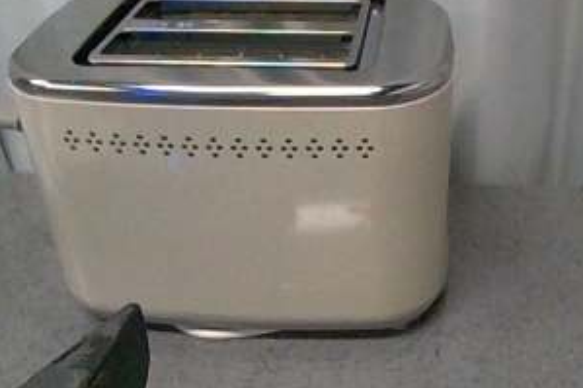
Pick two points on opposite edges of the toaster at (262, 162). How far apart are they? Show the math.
Physical size ≈ 23.3 cm
Edges: (31, 157), (446, 166)
Size in the image = √((446 − 31)² + (166 − 157)²) = 415 px
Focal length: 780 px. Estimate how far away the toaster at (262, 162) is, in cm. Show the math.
Distance = focal length × physical size / size in the image = 780 × 23.3 / 415 = 43.8 cm
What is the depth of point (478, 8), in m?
0.58
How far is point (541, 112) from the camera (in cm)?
64.4
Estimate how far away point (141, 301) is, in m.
0.48
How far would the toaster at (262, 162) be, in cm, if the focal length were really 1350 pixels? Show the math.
Distance = focal length × physical size / size in the image = 1350 × 23.3 / 415 = 75.8 cm
